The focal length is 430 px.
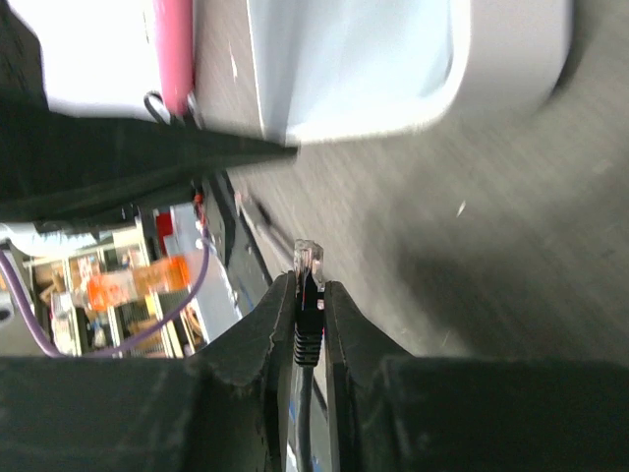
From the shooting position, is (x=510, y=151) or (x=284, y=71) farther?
(x=284, y=71)

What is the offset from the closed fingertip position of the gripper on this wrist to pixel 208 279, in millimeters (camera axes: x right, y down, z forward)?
(-139, 41, 417)

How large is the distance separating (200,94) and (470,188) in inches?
12.75

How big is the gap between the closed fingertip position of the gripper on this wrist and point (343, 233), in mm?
32

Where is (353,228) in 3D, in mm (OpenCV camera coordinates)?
(15, -3, 163)

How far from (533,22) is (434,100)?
0.019 meters

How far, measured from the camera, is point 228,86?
28.1 cm

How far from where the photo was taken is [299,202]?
210mm

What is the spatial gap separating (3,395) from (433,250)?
4.15 inches

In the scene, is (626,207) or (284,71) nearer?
(626,207)

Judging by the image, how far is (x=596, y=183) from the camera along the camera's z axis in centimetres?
7.4

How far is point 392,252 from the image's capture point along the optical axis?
141 millimetres

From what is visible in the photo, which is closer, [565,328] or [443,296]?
[565,328]

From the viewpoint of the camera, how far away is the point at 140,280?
2.594 ft

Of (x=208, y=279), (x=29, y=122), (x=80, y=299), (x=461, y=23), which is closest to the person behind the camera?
(x=461, y=23)

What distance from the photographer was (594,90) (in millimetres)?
71

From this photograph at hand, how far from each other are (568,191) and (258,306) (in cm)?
7.6

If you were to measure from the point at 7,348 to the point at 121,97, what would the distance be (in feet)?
1.630

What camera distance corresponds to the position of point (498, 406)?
0.032m

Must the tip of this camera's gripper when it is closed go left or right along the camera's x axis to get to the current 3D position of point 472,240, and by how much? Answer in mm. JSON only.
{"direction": "right", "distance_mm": 41}

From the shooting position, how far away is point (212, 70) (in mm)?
308

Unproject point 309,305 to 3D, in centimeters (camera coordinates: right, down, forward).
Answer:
(-0.2, 2.2, 13.4)

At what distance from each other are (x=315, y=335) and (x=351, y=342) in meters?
0.046

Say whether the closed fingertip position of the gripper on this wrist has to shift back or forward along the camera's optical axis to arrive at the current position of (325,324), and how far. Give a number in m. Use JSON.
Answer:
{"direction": "back", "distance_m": 0.029}

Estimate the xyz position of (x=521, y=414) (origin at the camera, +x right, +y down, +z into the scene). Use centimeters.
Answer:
(1.5, 1.3, 3.1)

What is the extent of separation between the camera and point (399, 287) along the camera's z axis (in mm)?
142

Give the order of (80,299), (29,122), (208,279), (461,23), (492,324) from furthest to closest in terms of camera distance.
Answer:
(80,299)
(208,279)
(492,324)
(29,122)
(461,23)
